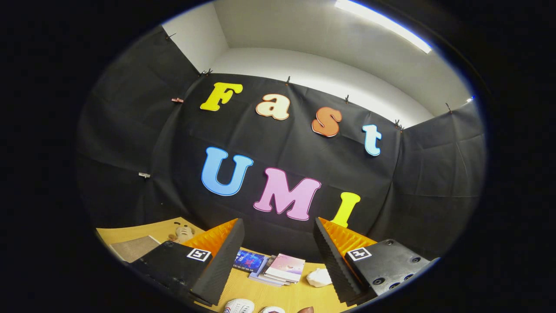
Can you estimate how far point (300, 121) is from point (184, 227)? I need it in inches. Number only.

43

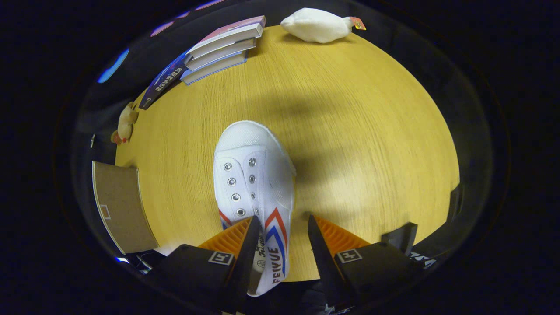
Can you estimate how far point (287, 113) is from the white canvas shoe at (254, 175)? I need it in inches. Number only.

4

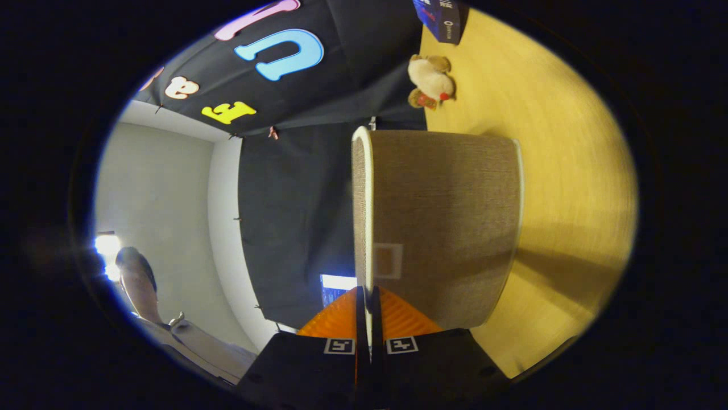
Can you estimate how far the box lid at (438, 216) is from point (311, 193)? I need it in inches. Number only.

42

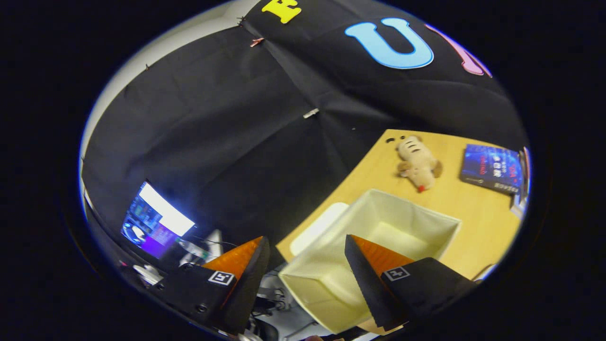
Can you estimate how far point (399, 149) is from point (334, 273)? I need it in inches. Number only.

20

